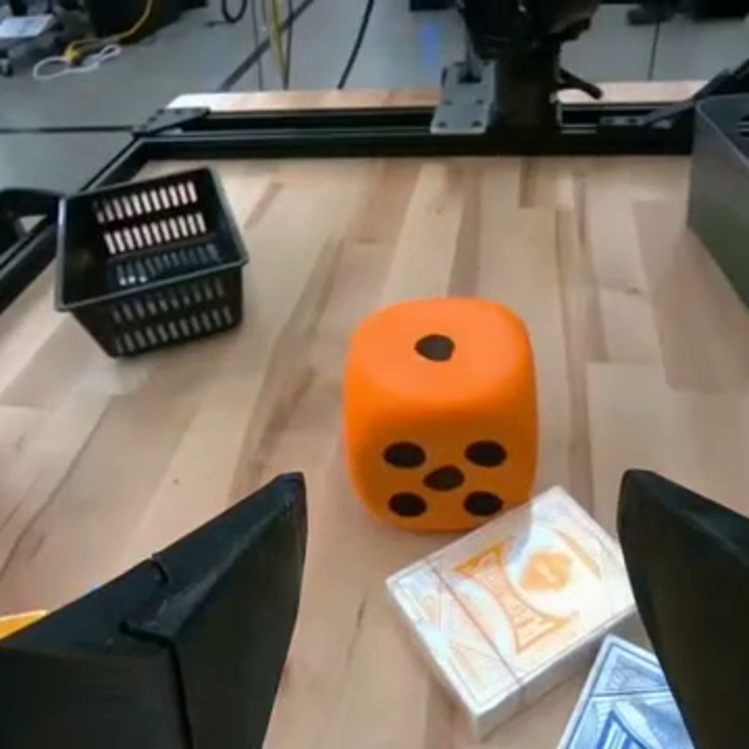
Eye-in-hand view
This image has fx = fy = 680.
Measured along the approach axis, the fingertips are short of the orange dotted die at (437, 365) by 167 millimeters.
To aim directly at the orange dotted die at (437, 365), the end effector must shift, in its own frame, down.
